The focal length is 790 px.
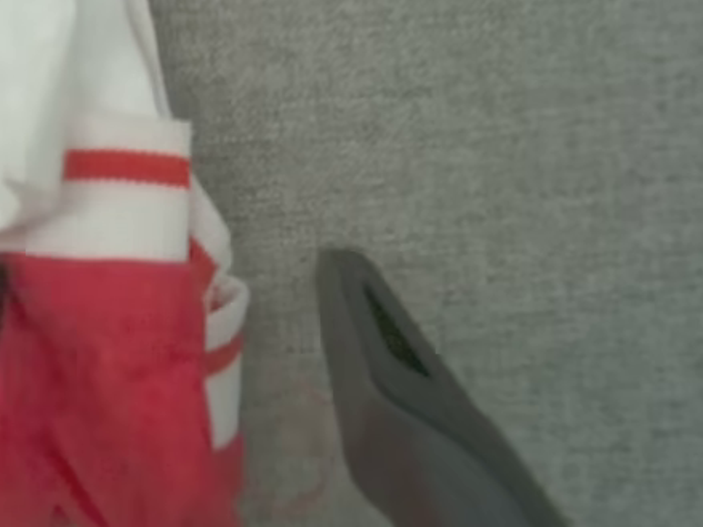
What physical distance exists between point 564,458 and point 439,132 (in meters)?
0.05

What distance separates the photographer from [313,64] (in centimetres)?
11.4

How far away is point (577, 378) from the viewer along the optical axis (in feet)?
0.39

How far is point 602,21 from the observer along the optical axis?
0.12 meters

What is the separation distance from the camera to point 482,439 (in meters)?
0.09

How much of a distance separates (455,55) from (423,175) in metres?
0.02

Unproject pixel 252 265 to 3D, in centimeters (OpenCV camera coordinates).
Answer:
(-1.4, 0.0, 11.4)

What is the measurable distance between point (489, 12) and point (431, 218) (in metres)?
0.03

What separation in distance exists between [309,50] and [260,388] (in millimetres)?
49

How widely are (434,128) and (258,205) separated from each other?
0.087 ft

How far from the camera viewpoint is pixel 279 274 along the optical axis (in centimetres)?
11.4

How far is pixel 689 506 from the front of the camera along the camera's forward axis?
0.391 feet

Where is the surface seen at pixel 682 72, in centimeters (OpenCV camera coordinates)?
(4.3, -2.6, 11.9)

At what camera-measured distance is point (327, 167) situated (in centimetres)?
11.5

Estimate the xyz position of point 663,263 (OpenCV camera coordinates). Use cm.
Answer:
(4.0, 0.0, 11.8)

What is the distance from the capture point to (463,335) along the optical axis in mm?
116

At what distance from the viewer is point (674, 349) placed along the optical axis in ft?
0.39
